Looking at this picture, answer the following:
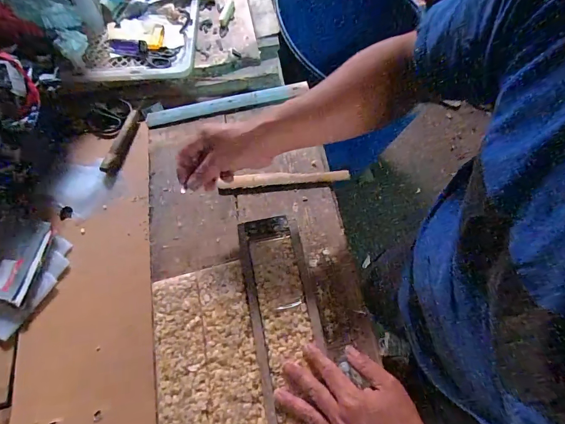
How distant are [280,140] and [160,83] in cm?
43.3

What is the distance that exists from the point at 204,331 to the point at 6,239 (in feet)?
1.351

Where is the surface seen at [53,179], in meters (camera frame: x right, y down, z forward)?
(-0.435, -0.062, 0.656)

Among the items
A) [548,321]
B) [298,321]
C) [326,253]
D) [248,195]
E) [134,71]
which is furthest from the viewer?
[134,71]

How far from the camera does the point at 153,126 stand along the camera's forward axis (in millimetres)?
655

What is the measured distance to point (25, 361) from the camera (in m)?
0.539

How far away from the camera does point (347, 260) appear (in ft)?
1.692

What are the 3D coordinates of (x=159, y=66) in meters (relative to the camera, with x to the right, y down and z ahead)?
(-0.266, -0.313, 0.733)

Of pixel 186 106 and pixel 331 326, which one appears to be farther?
pixel 186 106

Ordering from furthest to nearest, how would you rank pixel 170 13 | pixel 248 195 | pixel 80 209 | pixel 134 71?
pixel 170 13, pixel 134 71, pixel 80 209, pixel 248 195

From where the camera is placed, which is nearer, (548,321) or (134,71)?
(548,321)

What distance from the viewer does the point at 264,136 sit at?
17.13 inches

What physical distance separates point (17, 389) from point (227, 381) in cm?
34.3

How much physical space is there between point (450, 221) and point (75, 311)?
1.900 ft

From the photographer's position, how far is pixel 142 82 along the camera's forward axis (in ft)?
2.402

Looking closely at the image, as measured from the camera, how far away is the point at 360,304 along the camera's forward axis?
486mm

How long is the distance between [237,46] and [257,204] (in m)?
0.416

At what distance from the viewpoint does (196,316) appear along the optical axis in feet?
1.542

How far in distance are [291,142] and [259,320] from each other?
0.789 feet

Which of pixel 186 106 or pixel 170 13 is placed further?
pixel 170 13

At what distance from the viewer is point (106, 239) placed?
620 millimetres

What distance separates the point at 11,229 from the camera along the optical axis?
0.606 meters

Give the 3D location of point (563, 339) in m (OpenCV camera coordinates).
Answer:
(0.237, 0.107, 0.289)
